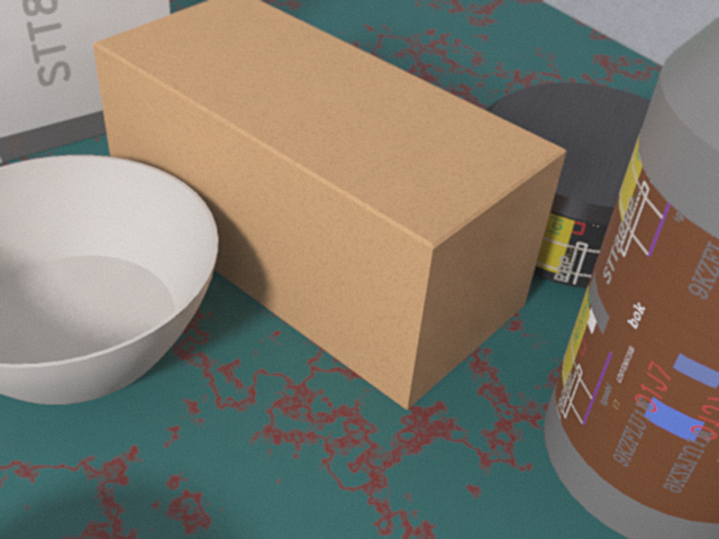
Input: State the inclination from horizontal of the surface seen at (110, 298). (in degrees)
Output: 0 degrees
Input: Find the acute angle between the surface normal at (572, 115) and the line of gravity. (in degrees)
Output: 0 degrees
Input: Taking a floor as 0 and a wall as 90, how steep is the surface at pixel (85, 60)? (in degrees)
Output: 90 degrees
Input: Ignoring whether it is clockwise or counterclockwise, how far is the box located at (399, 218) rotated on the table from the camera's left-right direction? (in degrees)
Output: 42 degrees
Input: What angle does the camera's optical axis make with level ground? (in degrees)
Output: 42 degrees
